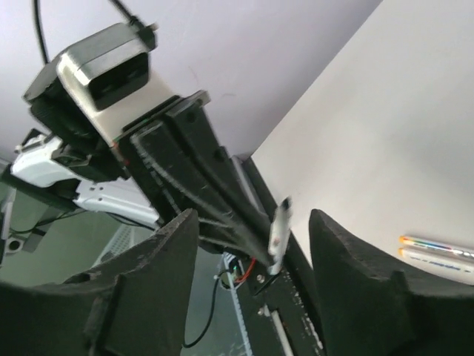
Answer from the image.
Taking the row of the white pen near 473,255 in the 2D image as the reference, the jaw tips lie above it.
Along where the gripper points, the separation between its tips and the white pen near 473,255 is 6.5 cm.
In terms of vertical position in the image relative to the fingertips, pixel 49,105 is further up.
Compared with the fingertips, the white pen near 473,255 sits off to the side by 23.0 cm to the right.
